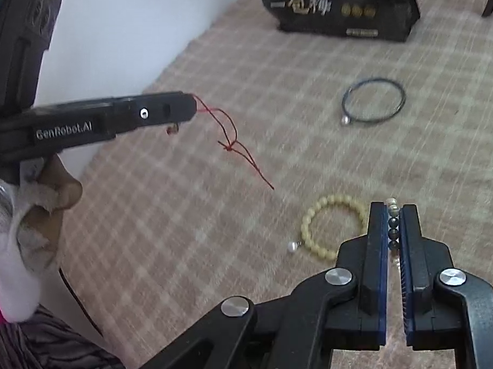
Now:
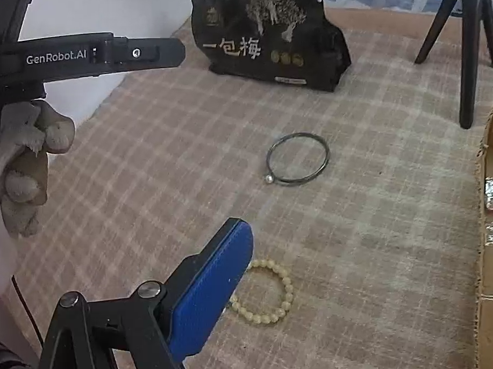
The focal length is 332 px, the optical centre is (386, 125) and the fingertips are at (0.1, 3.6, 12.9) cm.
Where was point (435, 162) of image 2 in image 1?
out of view
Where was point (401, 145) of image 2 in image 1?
[476, 87]
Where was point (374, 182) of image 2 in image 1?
[451, 120]
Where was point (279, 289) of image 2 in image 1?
[355, 224]
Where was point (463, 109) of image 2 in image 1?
out of view
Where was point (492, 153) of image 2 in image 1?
out of view
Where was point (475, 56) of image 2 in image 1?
out of view
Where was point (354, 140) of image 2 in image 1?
[429, 84]
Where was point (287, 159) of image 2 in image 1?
[363, 102]
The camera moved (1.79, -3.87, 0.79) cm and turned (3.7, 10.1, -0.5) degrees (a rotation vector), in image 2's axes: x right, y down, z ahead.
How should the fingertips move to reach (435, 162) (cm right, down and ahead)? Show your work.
In image 1: out of view, so can't triangulate
Depth ≈ 33.2 cm
Right of the camera = (x - centre x) · depth / focal length = (435 - 386) · 33.2 / 332 = 4.9 cm
Down from the camera = (y - centre y) · depth / focal length = (162 - 125) · 33.2 / 332 = 3.7 cm
Offset = (right, down, depth) - fingertips = (4.9, 3.7, 33.2) - (0.1, 3.6, 12.9) = (4.8, 0.1, 20.3) cm
Between the fingers? no
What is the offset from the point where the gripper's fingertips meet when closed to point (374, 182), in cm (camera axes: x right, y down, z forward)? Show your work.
In image 1: (451, 120)
Lens distortion: small
Without the rotation = (451, 120) rotated by (-3.7, -10.1, 0.5) degrees = (392, 142)
Shift in y = 142 - 182 = -40 px
Pixels from centre = 142 - 125 = 17 px
Depth = (focal length · move down - pixels from centre · move ahead) / shift = (332 · (-3.87) - 17 · 0.79) / (-40) = (-1284.84 - 13.43) / (-40) = -1298.27 / (-40) = 32.5 cm
Right of the camera = (x - centre x) · depth / focal length = (374 - 386) · 32.5 / 332 = -1.2 cm
Down from the camera = (y - centre y) · depth / focal length = (182 - 125) · 32.5 / 332 = 5.6 cm
Offset = (right, down, depth) - fingertips = (-1.2, 5.6, 32.5) - (0.1, 3.6, 12.9) = (-1.3, 2.0, 19.6) cm
Between the fingers? no
